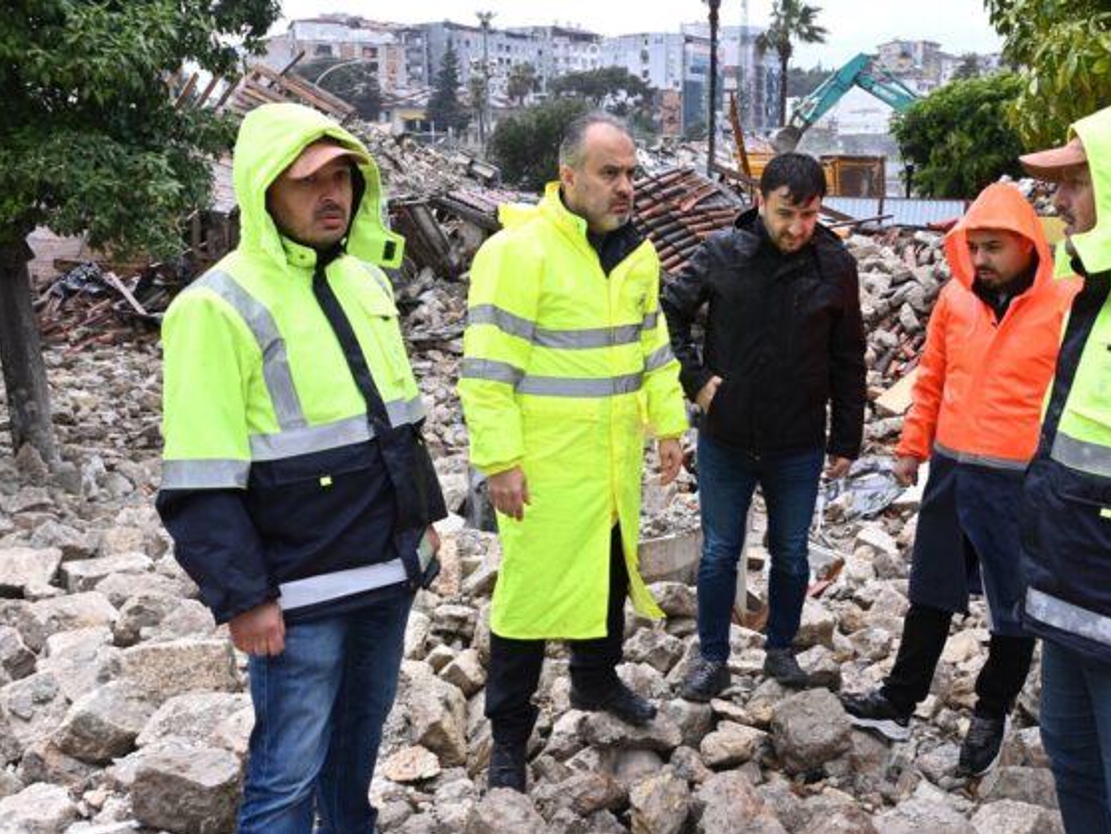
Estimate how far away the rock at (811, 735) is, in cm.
377.3
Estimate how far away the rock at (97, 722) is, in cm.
365.4
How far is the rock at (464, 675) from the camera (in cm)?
435.2
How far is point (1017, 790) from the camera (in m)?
3.537
